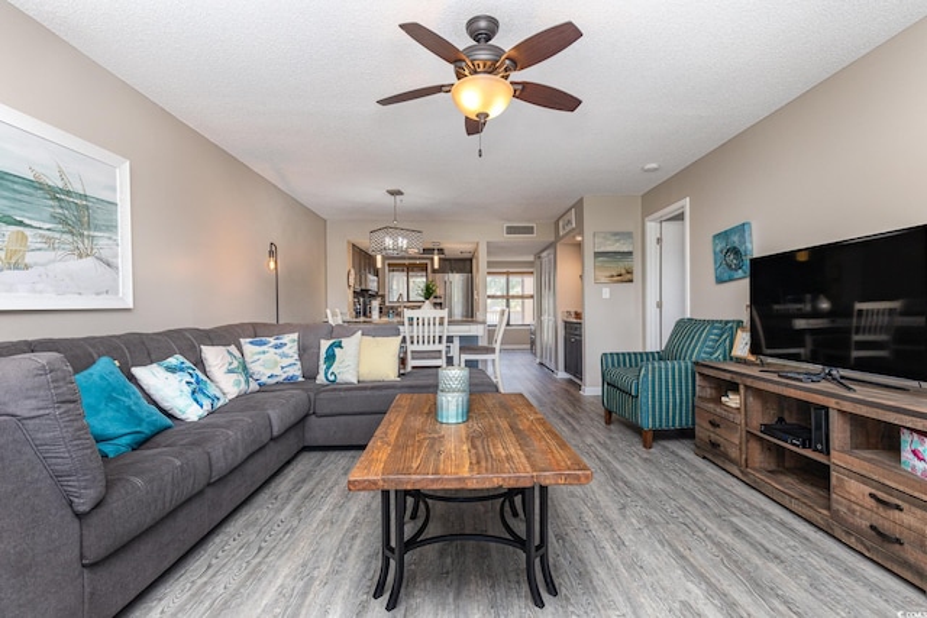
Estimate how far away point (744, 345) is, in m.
3.281
